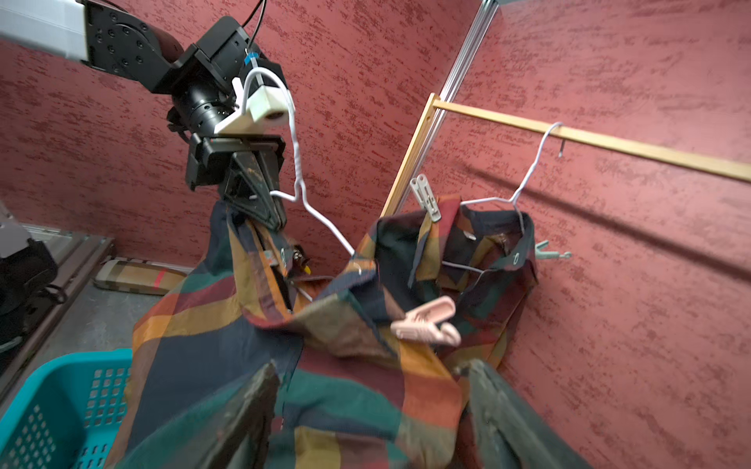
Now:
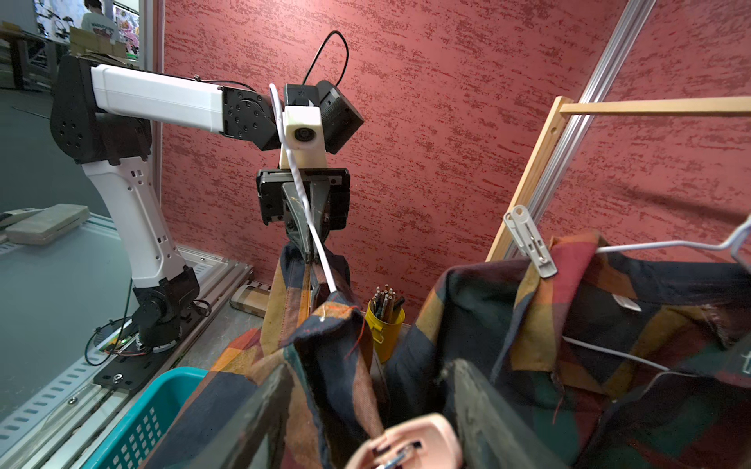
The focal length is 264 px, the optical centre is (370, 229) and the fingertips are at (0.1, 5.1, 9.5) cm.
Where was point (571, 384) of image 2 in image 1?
[443, 286]
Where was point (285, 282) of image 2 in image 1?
[244, 248]
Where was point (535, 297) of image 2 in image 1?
[430, 234]
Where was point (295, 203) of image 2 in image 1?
[253, 175]
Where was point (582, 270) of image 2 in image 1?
[453, 216]
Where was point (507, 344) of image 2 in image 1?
[416, 264]
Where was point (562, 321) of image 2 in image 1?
[443, 247]
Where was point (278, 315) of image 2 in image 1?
[250, 278]
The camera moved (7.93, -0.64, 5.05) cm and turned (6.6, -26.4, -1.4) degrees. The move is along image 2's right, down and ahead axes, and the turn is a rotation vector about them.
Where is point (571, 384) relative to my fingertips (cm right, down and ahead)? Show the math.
In image 1: (443, 286)
Lens distortion: small
Corrected for the turn = (443, 286) rotated by (-6.6, 26.4, 1.4) degrees = (611, 346)
Disparity in x = 611 - 571 = 40 px
Pixels from centre = 611 - 370 = 241 px
Depth = (focal length × move right - pixels from centre × move ahead) / disparity = (264 × 7.93 - 241 × 5.05) / 40 = (2093.52 - 1217.05) / 40 = 876.47 / 40 = 21.9 cm
Right of the camera ≈ 16.8 cm
Down from the camera ≈ 12.1 cm
Offset = (right, down, depth) - fingertips = (16.8, 12.1, 21.9) - (0.1, 5.1, 9.5) = (16.7, 7.0, 12.4) cm
Between the fingers? no
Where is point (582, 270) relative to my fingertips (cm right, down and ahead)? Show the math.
In image 1: (453, 216)
Lens distortion: small
Corrected for the turn = (453, 216) rotated by (-6.6, 26.4, 1.4) degrees = (624, 252)
Disparity in x = 624 - 582 = 42 px
Pixels from centre = 624 - 370 = 254 px
Depth = (focal length × move right - pixels from centre × move ahead) / disparity = (264 × 7.93 - 254 × 5.05) / 42 = (2093.52 - 1282.7) / 42 = 810.82 / 42 = 19.3 cm
Right of the camera ≈ 15.5 cm
Down from the camera ≈ 2.8 cm
Offset = (right, down, depth) - fingertips = (15.5, 2.8, 19.3) - (0.1, 5.1, 9.5) = (15.4, -2.3, 9.8) cm
Between the fingers? no
